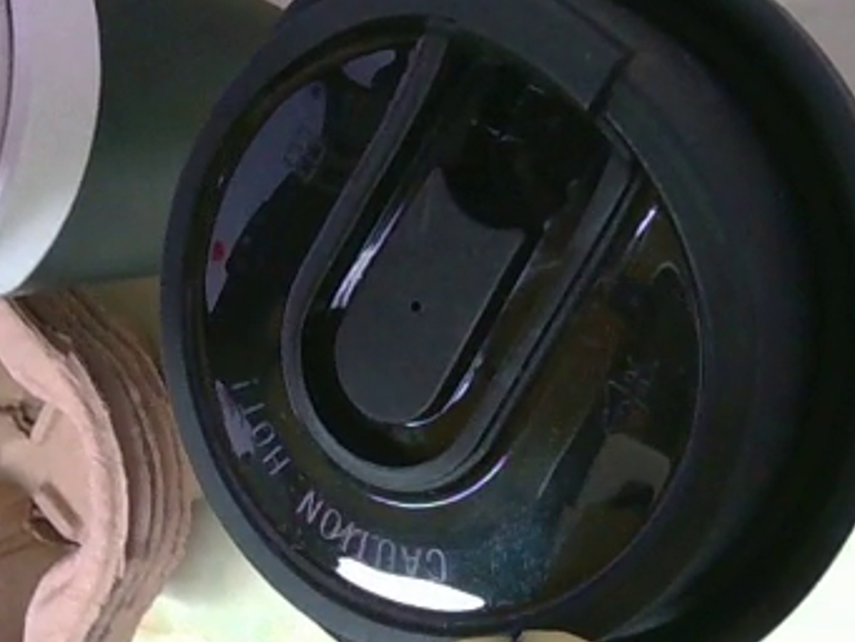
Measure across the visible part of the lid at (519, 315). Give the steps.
Physical span ≈ 7.8 cm
Edge pixels: (167, 304), (822, 325)
Span in the image = sqrt((822 - 167)^2 + (325 - 304)^2) = 655 px
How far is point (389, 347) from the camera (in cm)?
10.7
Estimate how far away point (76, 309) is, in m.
0.231
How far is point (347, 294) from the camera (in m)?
0.110
